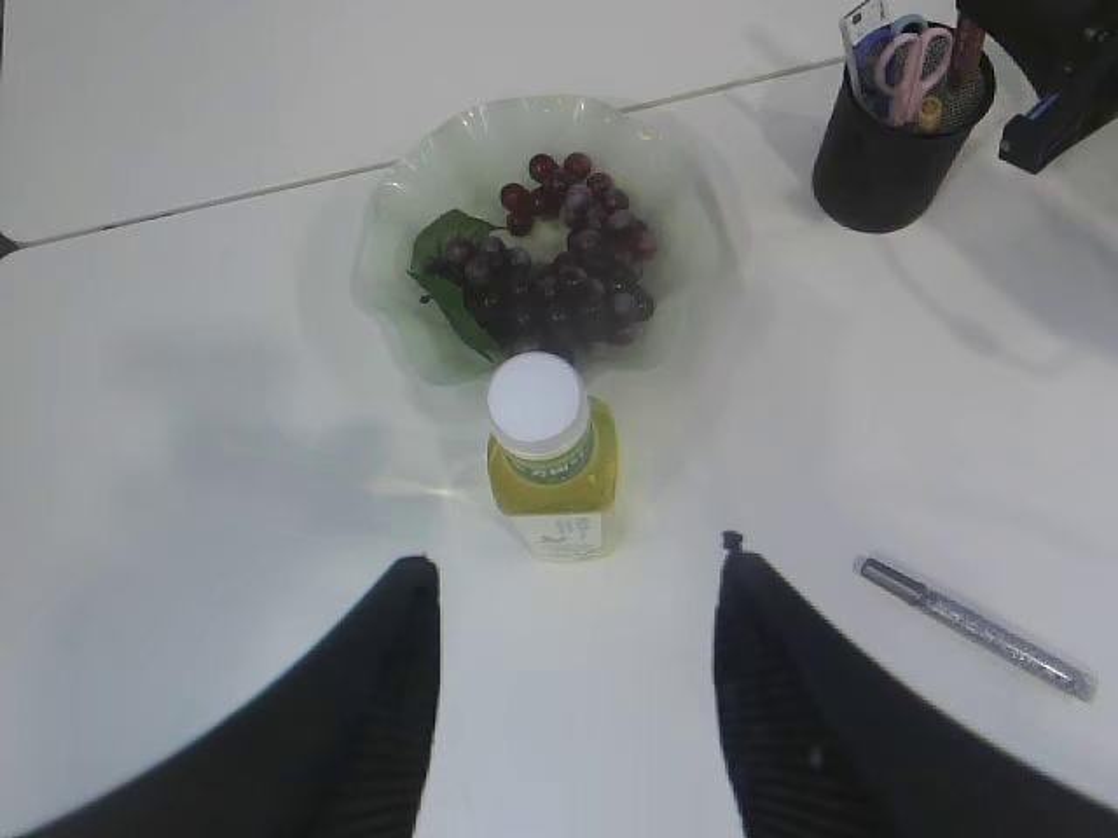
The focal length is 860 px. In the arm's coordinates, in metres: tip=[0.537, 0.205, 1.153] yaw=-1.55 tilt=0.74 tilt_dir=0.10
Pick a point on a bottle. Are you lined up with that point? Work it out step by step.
Bottle: pixel (552, 444)
Going straight down, the gripper lands at: (615, 702)
Error right in the image ≈ -0.020 m
Error up in the image ≈ 0.088 m
Image right, in the arm's axes = (cos(yaw), sin(yaw)) = (cos(-1.55), sin(-1.55)) = (0.021, -1.000)
Image up, in the arm's axes = (-sin(yaw), cos(yaw)) = (1.000, 0.021)
Move = error right · image right + error up · image up = -0.020 · (0.021, -1.000) + 0.088 · (1.000, 0.021) = (0.088, 0.022) m
Goal = tip + move = (0.537, 0.205) + (0.088, 0.022) = (0.625, 0.227) m
Distance to move = √(0.088² + 0.022²) = 0.091 m
Lined up (within 0.02 m)? 0.091 ≥ 0.02, so no
